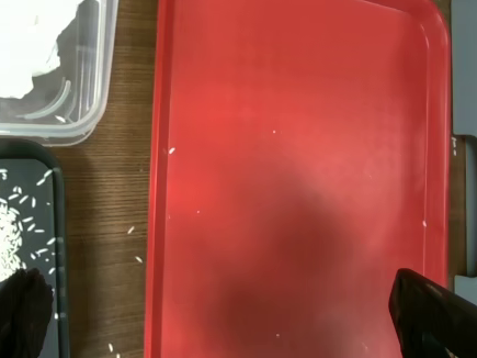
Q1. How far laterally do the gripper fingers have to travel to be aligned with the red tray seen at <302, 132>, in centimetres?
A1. 7.2 to the right

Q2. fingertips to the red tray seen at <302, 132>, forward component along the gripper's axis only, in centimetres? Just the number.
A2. 22.3

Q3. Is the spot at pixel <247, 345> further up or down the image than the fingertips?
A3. down

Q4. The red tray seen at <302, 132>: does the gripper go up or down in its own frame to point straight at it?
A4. down

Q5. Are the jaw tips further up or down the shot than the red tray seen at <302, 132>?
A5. down

